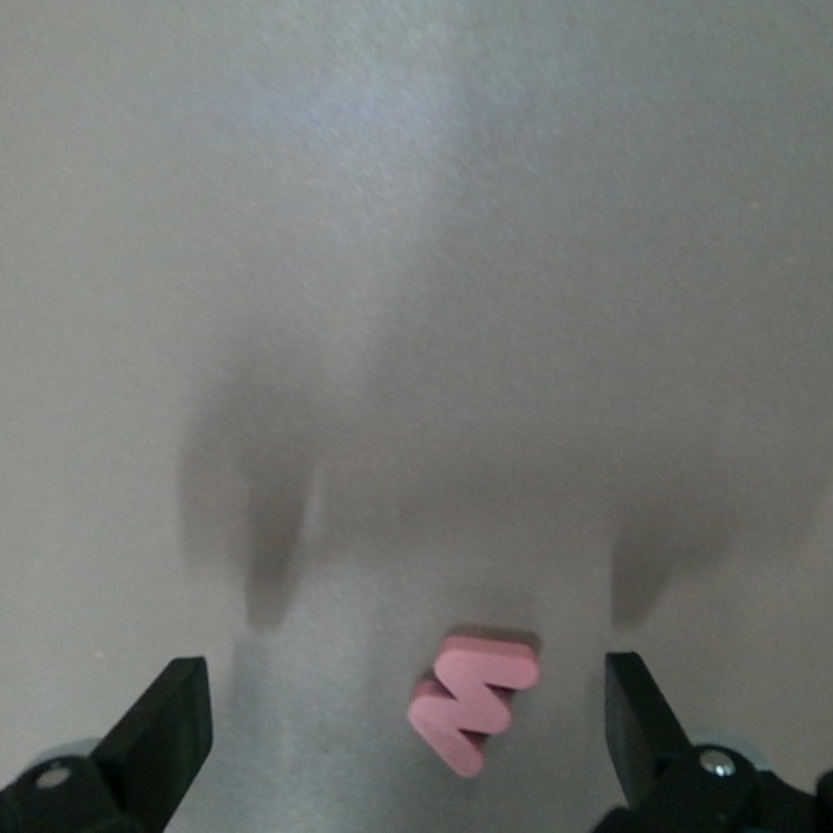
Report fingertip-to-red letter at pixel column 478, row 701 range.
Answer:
2.1 cm
